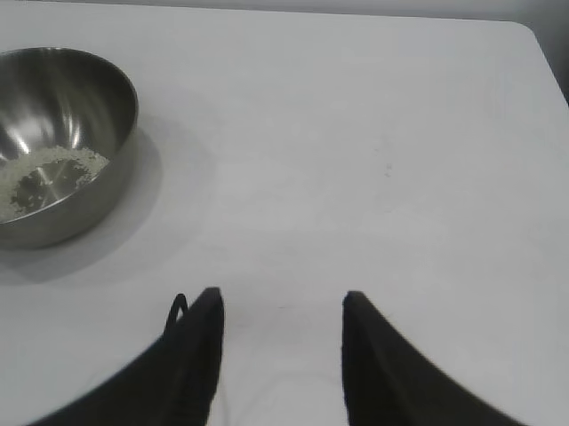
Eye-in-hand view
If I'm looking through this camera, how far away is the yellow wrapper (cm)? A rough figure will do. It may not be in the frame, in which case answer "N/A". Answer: N/A
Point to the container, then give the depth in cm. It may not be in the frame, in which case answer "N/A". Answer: (80, 98), 41 centimeters
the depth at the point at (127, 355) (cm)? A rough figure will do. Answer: 31 centimeters
